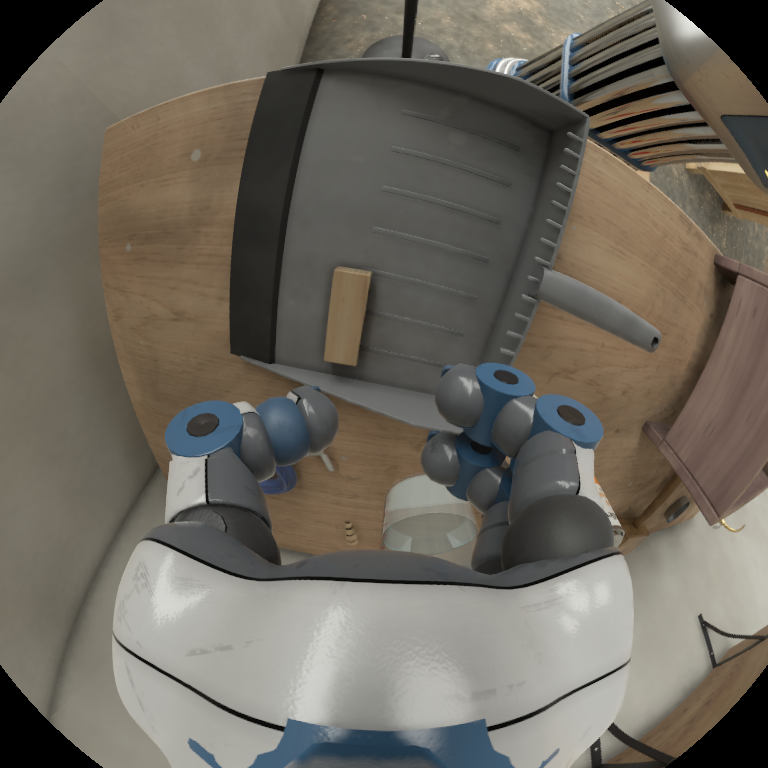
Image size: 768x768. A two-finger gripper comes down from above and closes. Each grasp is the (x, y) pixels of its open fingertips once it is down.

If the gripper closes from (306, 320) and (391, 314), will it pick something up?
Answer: Yes

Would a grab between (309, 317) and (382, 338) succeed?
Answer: Yes

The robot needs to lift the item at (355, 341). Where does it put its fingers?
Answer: [[316, 309], [379, 319]]

